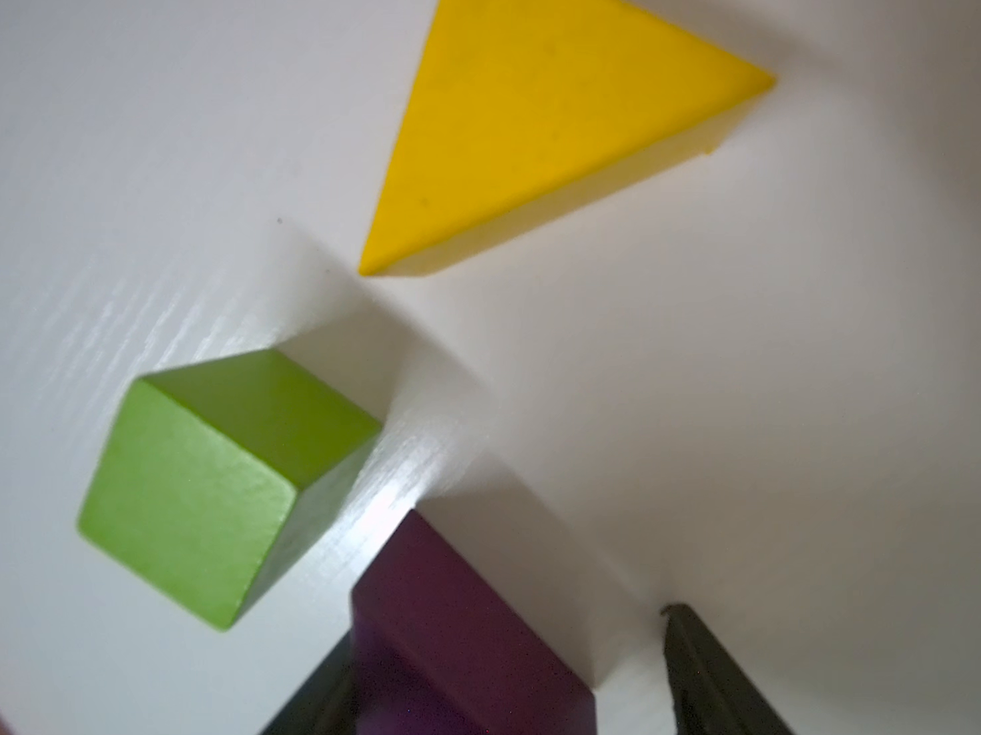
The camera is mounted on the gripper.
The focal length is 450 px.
The range from the camera to the patterned yellow triangle seen at (566, 94) is 5.9cm.
In the left-right direction, the patterned yellow triangle seen at (566, 94) is displaced from the claw by 0.6cm to the right.
